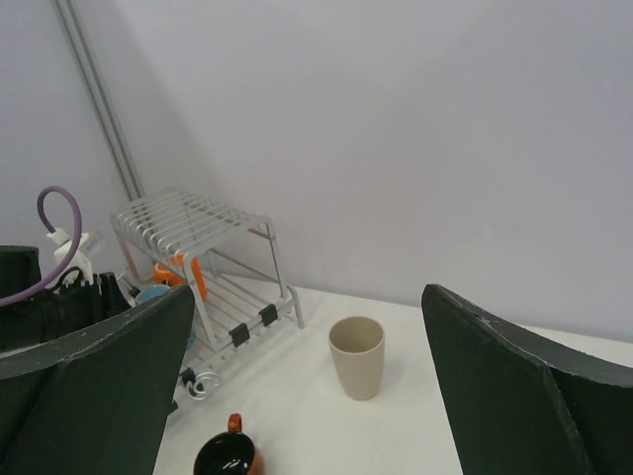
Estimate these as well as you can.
Tell me how far it is between point column 326, row 156 and point column 283, row 403. Use mm. Return JSON. -> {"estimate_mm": 405}
Along the viewing direction, how far away is point column 152, row 384 (mm)? Return JSON. -> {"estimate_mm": 112}
Point column 283, row 403 further away than point column 419, row 322? Return JSON. -> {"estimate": false}
Tell me the distance between the camera and point column 469, row 289. Use mm. Return JSON. -> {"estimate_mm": 673}
Could you estimate how far point column 505, row 399 is from the camera (mm)? Return JSON. -> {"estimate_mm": 87}
